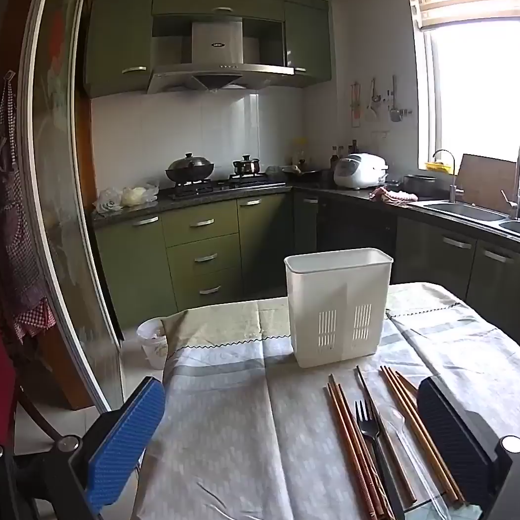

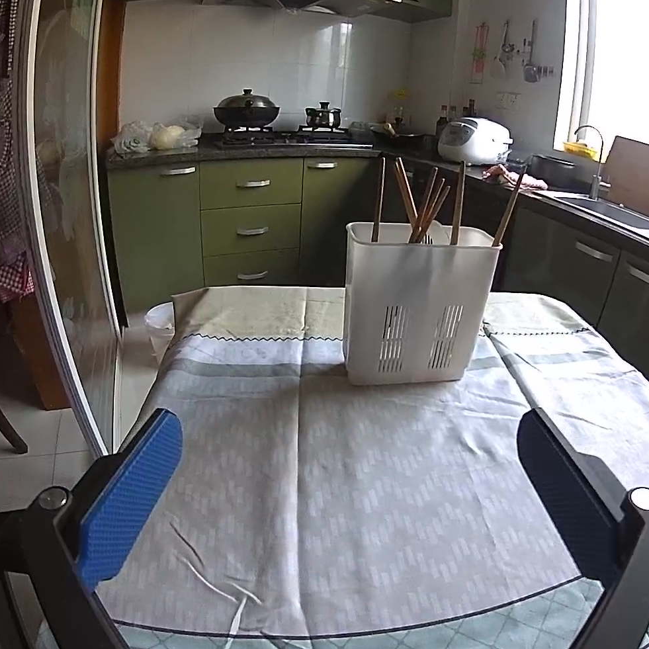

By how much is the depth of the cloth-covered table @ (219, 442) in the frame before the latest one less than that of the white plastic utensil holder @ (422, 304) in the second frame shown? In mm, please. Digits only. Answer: 51
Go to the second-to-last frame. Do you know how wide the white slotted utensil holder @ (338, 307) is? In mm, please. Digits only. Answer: 140
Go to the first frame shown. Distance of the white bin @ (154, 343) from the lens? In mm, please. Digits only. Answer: 1415
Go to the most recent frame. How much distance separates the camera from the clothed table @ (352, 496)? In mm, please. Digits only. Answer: 289
